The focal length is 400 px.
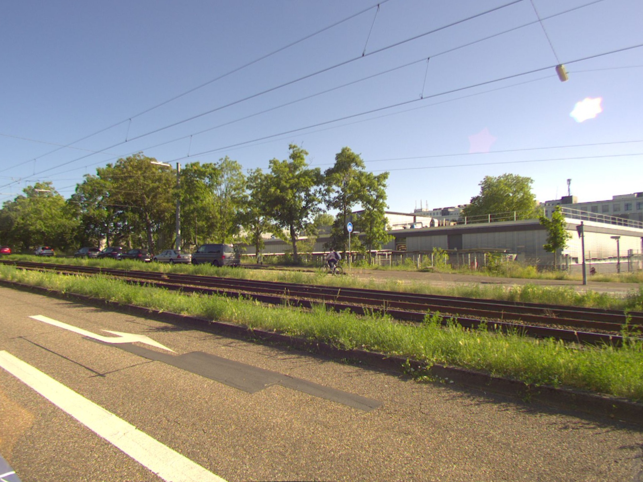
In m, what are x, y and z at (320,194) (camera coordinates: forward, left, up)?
(34.02, 0.12, 3.87)

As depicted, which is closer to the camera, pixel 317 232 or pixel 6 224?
pixel 317 232

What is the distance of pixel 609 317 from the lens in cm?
952

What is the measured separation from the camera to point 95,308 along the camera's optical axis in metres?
9.38

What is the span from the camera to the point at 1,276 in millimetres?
15679

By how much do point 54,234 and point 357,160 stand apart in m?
63.5

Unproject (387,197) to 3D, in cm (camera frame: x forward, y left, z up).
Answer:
(3300, -531, 343)

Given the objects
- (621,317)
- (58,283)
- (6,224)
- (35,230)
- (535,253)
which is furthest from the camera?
(6,224)

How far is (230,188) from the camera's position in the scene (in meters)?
50.8

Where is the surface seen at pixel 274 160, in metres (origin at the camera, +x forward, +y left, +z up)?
(34.29, 4.07, 6.78)

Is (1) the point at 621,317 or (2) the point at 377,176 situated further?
(2) the point at 377,176

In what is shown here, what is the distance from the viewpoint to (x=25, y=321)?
7618 millimetres

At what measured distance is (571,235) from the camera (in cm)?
2843

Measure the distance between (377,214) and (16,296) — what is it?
87.9 feet

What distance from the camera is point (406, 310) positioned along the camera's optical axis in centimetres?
1000

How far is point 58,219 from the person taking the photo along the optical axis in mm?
71777

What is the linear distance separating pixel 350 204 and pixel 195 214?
1776 centimetres

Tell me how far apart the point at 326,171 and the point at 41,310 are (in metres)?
28.1

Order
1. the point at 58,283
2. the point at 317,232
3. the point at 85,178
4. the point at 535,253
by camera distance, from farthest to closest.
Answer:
the point at 85,178, the point at 535,253, the point at 317,232, the point at 58,283

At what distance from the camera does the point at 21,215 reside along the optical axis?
66.9 m

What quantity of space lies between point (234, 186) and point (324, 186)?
14317 millimetres

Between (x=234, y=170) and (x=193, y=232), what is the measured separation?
1147 centimetres

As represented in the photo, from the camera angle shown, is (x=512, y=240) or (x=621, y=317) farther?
(x=512, y=240)
